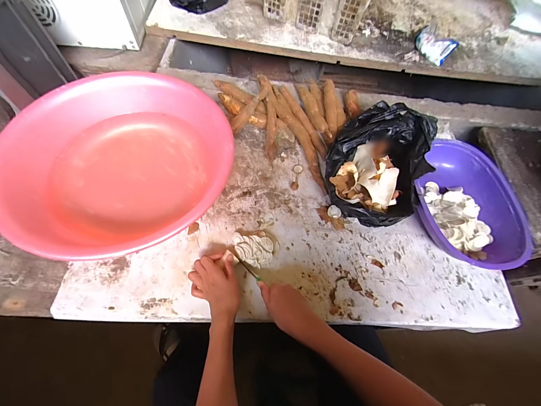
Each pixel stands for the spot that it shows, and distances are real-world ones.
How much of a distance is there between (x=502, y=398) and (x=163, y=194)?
6.515 feet

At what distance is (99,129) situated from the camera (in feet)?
1.890

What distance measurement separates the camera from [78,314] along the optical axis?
0.444m

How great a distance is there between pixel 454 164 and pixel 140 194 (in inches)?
29.73

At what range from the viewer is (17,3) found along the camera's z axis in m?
0.501

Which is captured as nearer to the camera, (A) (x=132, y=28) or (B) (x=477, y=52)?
(A) (x=132, y=28)

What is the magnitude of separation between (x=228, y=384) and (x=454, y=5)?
1403mm

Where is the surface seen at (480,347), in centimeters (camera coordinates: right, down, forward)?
(112.0, 76.9, 133.5)

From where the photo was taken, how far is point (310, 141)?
24.94 inches

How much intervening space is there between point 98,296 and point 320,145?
0.573 m

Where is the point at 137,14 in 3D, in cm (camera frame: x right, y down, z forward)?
(-36.9, -52.2, 69.4)

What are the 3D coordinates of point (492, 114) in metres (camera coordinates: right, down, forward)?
(0.647, -0.258, 0.729)

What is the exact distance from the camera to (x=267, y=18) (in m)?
0.810

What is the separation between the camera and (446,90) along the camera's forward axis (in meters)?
1.182

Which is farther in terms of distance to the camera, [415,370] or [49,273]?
[415,370]

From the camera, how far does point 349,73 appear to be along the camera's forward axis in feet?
4.918

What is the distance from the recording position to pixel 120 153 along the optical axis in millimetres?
578

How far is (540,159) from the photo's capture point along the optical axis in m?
0.685

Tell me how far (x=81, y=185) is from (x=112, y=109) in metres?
0.188

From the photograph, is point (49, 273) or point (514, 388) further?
point (514, 388)

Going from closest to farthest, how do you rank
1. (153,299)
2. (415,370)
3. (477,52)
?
(153,299) < (477,52) < (415,370)

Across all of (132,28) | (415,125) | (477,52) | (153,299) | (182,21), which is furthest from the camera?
(477,52)

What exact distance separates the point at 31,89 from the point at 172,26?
15.75 inches
